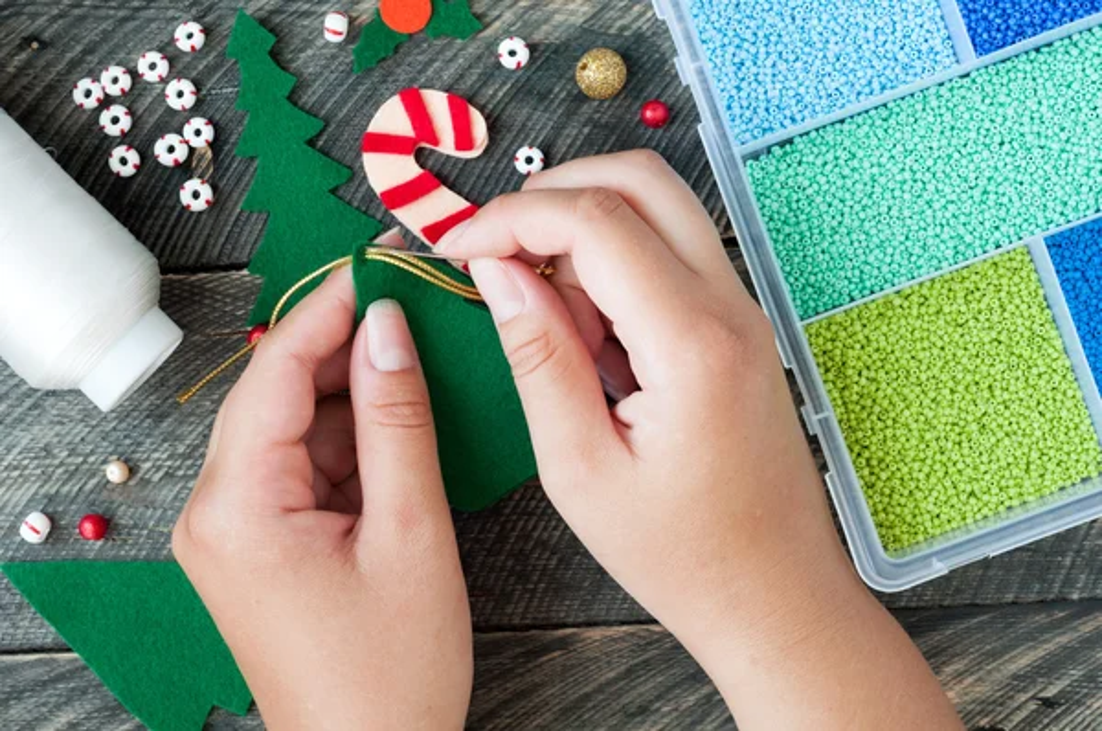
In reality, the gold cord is 2 millimeters wide.
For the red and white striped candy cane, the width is 34 millimeters.
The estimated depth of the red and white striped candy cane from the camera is 476 millimeters.
